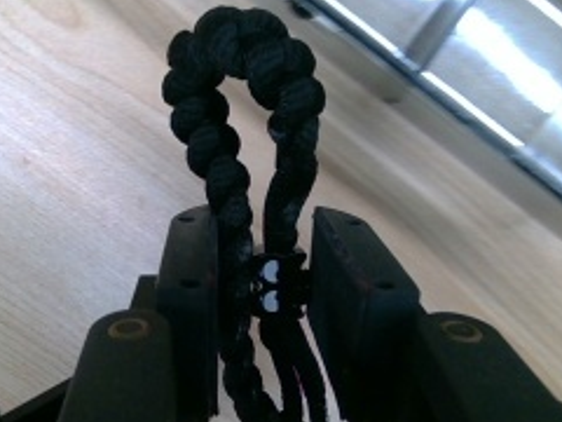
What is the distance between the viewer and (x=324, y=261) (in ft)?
0.302

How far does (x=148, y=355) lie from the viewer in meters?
0.062

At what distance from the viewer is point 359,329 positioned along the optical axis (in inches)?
3.00

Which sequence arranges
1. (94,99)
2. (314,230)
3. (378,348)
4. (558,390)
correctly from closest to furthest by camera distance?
(378,348) → (314,230) → (94,99) → (558,390)

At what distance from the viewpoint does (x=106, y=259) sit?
14.5 cm

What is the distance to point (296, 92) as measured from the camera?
0.269 ft

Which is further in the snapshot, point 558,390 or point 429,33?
point 558,390

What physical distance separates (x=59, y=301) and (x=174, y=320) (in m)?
0.091

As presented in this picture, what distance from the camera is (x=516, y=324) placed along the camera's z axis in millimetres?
160

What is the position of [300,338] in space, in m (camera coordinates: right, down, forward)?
(0.003, 0.024, 0.094)

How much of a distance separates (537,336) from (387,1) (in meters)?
0.108

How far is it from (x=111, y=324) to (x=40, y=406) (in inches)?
0.54

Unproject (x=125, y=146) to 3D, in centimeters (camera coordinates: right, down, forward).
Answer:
(-4.4, -1.8, 14.1)

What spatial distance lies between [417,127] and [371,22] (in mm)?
31

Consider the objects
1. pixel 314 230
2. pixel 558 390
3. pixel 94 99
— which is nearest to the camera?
pixel 314 230

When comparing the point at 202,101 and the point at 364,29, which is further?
the point at 364,29

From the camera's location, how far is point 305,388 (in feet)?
0.310

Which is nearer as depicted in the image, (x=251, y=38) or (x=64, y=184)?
(x=251, y=38)

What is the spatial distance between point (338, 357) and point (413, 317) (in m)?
0.014

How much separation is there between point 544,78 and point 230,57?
0.340ft

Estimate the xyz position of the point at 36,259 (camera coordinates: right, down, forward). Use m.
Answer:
(-0.073, 0.014, 0.143)

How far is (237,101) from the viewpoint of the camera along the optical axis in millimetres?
142

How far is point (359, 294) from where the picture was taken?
0.250 feet
